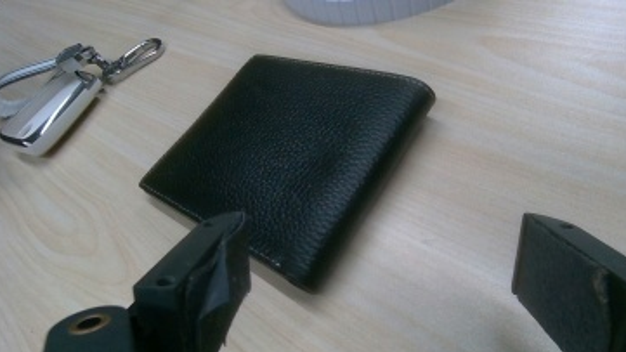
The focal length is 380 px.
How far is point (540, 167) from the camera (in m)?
0.149
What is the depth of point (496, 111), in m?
0.167
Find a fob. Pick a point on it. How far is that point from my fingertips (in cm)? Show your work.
Where the fingertips would meet: at (376, 229), depth ≈ 11.2 cm
Fob: at (42, 122), depth ≈ 23.3 cm
Ahead = object depth − fingertip depth = 23.3 − 11.2 = 12.1 cm
Right of the fingertips ≈ -19.8 cm
Down from the fingertips ≈ -6.0 cm
Distance = √(ahead² + right² + down²) = √(12.1² + (-19.8)² + (-6.0)²) = 24.0 cm
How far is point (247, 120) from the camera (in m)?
0.186
